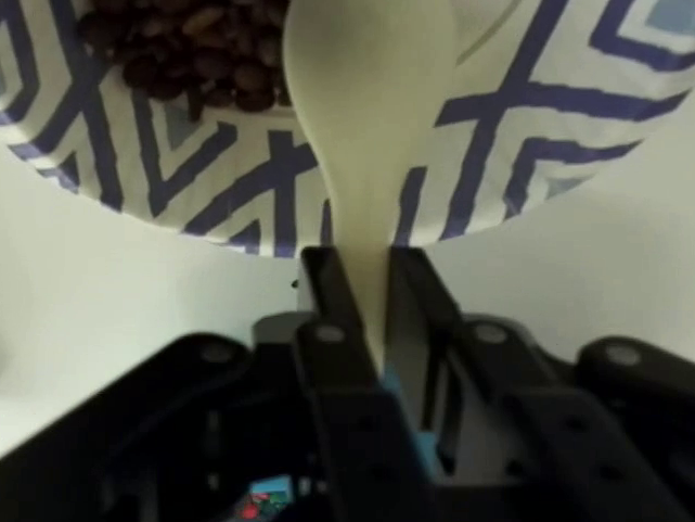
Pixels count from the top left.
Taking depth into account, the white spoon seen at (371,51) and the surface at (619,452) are 9.1 centimeters apart.
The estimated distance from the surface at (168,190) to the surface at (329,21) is 6.1 centimeters.
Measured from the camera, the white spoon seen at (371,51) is 15.9 centimeters away.
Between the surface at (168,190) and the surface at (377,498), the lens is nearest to the surface at (377,498).
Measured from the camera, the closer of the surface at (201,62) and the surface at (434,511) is the surface at (434,511).
